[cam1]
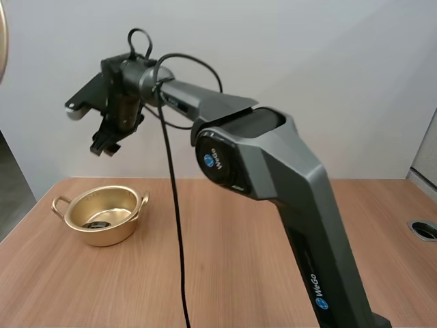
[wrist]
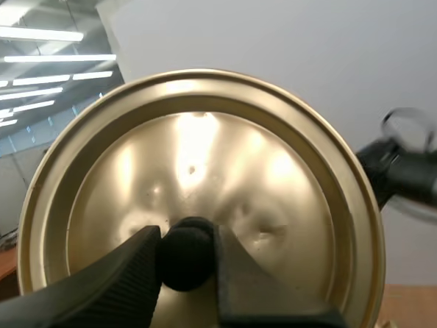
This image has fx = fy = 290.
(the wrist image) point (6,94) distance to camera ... 3.55 m.
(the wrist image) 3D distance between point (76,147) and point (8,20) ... 4.04 m.
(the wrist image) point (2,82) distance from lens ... 3.52 m.
